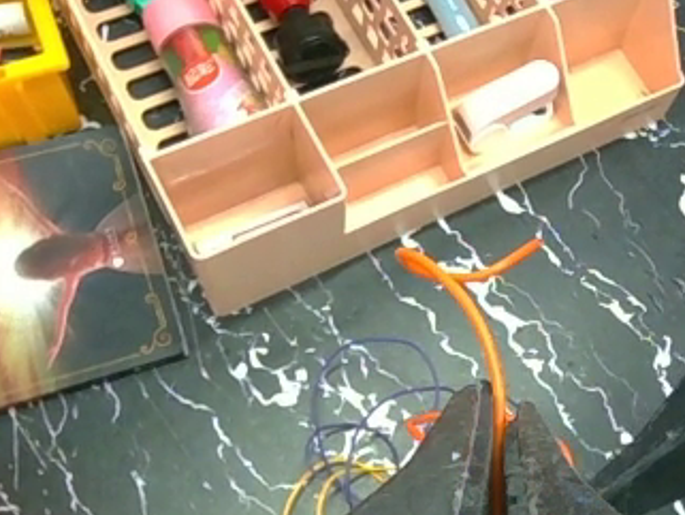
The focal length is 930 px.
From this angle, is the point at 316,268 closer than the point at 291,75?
Yes

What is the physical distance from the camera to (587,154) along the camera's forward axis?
1.962ft

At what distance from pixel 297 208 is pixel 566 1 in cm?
20.1

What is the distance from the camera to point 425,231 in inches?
22.67

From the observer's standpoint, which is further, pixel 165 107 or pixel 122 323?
pixel 165 107

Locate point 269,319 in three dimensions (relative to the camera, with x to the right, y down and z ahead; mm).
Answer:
(-40, 37, 554)

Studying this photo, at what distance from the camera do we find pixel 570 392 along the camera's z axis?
0.536m

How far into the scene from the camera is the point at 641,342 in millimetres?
548

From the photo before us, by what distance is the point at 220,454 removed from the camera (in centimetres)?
52.4

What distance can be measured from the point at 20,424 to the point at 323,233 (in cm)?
19.3

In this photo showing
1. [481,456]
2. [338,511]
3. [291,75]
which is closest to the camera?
[481,456]

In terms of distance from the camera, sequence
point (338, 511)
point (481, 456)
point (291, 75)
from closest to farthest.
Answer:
1. point (481, 456)
2. point (338, 511)
3. point (291, 75)

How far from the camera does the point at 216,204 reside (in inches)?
22.13

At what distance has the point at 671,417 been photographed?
0.253m

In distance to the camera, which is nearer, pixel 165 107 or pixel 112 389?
pixel 112 389

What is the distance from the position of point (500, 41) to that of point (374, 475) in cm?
26.0

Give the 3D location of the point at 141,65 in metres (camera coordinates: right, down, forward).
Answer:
(-0.121, -0.119, 0.613)

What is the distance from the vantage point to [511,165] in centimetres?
55.4

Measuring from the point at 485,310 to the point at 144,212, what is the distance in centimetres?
20.8

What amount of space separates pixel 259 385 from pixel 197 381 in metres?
0.034

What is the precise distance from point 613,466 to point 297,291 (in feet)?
1.048

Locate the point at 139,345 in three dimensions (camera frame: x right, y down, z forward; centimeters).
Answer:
(-11.0, 4.9, 54.0)

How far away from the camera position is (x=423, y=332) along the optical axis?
0.551m
